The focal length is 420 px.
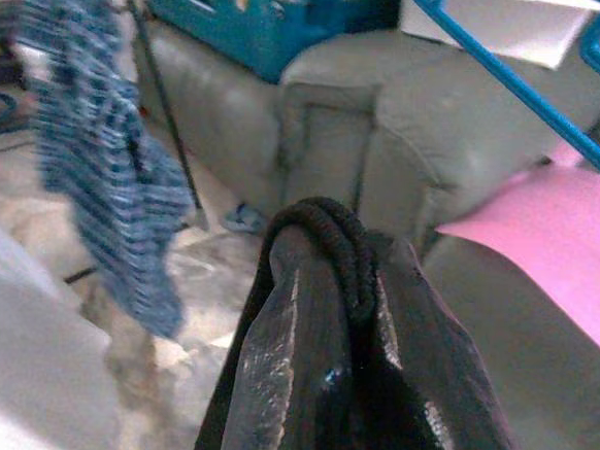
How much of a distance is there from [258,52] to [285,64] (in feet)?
0.189

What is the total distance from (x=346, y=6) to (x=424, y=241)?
1.617ft

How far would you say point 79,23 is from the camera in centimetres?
34.4

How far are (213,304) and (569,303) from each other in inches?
27.96

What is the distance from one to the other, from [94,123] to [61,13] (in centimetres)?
8.7

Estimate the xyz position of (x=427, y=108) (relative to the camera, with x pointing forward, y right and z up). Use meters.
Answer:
(0.599, 0.185, 0.169)

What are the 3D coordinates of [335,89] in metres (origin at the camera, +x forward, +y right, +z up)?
(0.693, 0.060, 0.227)

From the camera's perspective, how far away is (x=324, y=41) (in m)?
0.775

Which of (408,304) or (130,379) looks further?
(130,379)

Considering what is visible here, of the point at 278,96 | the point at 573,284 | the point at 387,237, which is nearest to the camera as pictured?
the point at 387,237

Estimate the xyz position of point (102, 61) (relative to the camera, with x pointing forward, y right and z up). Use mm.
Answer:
(365, -171, 142)

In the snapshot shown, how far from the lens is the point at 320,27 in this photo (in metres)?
0.797

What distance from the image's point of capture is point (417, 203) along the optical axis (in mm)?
638

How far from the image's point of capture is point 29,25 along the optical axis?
32.5 centimetres

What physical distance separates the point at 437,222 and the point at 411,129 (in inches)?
5.64

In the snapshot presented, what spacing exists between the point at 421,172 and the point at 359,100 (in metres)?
0.163

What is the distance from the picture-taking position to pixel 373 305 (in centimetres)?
6.7

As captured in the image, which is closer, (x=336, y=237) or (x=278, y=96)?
(x=336, y=237)

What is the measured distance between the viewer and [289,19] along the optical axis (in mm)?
749

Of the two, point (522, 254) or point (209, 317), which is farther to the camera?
point (209, 317)

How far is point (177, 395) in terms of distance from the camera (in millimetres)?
822

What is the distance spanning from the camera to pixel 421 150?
0.596m

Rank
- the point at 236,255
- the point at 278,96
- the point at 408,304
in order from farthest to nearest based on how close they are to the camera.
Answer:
the point at 236,255 > the point at 278,96 > the point at 408,304
